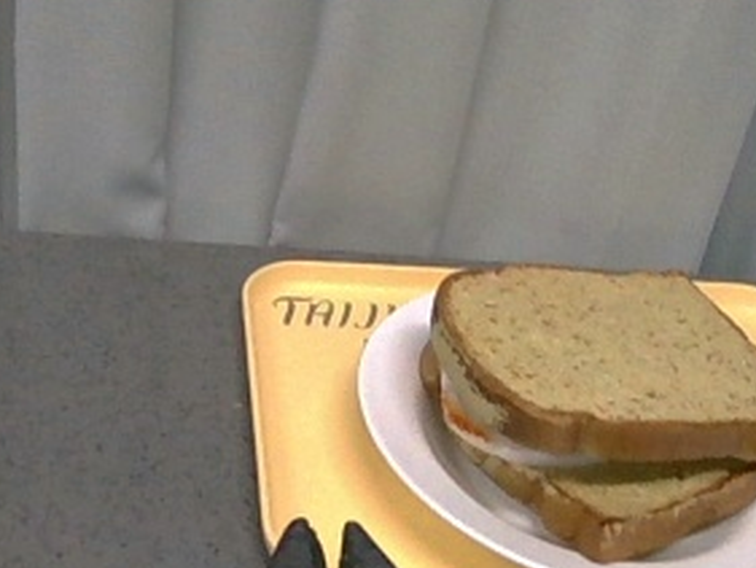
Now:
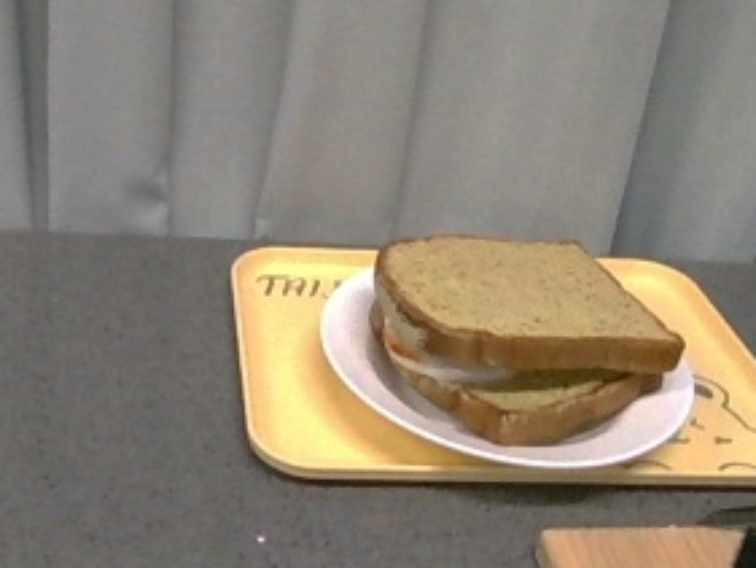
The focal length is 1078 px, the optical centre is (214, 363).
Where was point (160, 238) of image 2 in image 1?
[154, 242]
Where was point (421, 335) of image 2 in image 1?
[499, 414]
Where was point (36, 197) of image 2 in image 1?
[2, 189]
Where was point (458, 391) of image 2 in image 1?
[540, 480]
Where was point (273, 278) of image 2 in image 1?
[293, 301]
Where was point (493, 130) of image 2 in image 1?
[571, 121]
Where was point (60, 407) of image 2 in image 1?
[20, 483]
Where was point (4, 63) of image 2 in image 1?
out of view
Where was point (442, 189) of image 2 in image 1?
[503, 191]
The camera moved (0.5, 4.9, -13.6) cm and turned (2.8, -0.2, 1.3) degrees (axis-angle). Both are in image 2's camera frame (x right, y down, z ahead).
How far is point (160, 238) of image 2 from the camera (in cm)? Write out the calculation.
Same point in image 1: (154, 242)
Lens distortion: small
With the camera's turn undone = (154, 242) rotated by (-2.8, 0.2, -1.3) degrees = (156, 296)
Parallax in y = 296 - 238 = 58 px
Pixels from centre = 296 - 363 = -67 px
Depth = (focal length * move down - pixels from centre * move ahead) / parallax = (1078 * 4.9 - (-67) * (-13.6)) / 58 = (5282.2 - 911.2) / 58 = 4371 / 58 = 75.4 cm
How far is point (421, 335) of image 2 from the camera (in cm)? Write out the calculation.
Same point in image 1: (499, 414)
Lens distortion: small
With the camera's turn undone = (499, 414) rotated by (-2.8, 0.2, -1.3) degrees = (506, 460)
Parallax in y = 460 - 335 = 125 px
Pixels from centre = 460 - 363 = 97 px
Depth = (focal length * move down - pixels from centre * move ahead) / parallax = (1078 * 4.9 - 97 * (-13.6)) / 125 = (5282.2 - (-1319.2)) / 125 = 6601.4 / 125 = 52.8 cm
